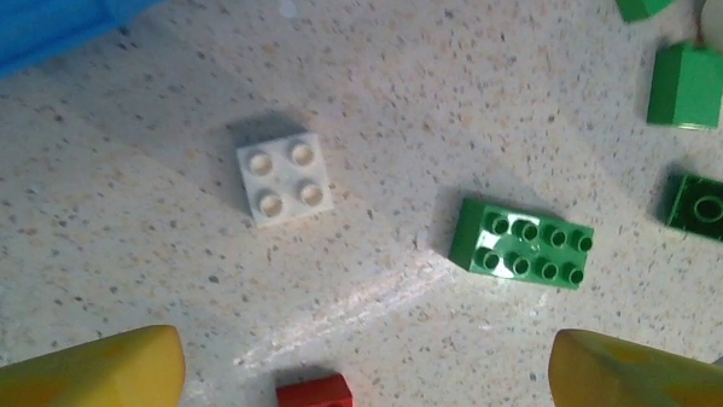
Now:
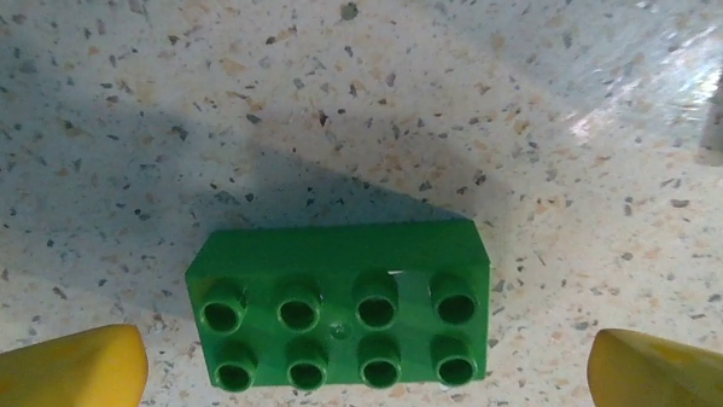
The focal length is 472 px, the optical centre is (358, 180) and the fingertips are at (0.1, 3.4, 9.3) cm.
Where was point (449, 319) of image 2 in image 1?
[582, 249]
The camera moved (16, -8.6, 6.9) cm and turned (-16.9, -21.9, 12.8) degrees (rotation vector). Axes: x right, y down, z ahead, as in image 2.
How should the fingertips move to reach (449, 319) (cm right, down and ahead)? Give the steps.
In image 1: (582, 249)
Lens distortion: small
With the camera's turn undone = (582, 249) rotated by (16.9, 21.9, -12.8) degrees = (874, 12)
Parallax in x = 874 − 449 = 425 px
Pixels from centre = 874 − 358 = 516 px
Depth = (focal length × move right − pixels from centre × move ahead) ÷ parallax = (472 × 16 − 516 × 6.9) ÷ 425 = (7552 − 3560.4) ÷ 425 = 3991.6 ÷ 425 = 9.4 cm
Right of the camera = (x − centre x) × depth ÷ focal length = (449 − 358) × 9.4 ÷ 472 = 1.8 cm
Down from the camera = (y − centre y) × depth ÷ focal length = (319 − 180) × 9.4 ÷ 472 = 2.8 cm
Offset = (right, down, depth) − fingertips = (1.8, 2.8, 9.4) − (0.1, 3.4, 9.3) = (1.7, -0.6, 0.1) cm
Between the fingers? yes
